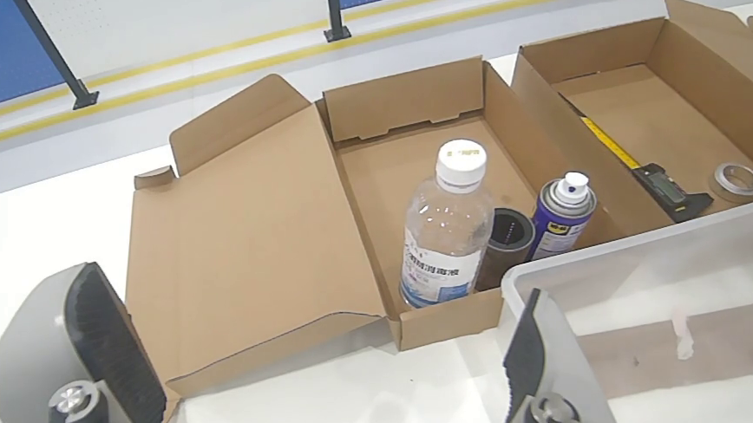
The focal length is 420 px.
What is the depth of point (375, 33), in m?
2.23
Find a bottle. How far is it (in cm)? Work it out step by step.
Location: (448, 224)
Endpoints: (406, 220), (491, 228)
Size in the image = sqrt((491 - 406)**2 + (228 - 220)**2) = 85 px
Physical size ~ 5.9 cm
Depth = focal length * physical size / size in the image = 420 * 5.9 / 85 = 29.2 cm
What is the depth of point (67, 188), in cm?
58.8
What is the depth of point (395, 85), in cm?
50.8
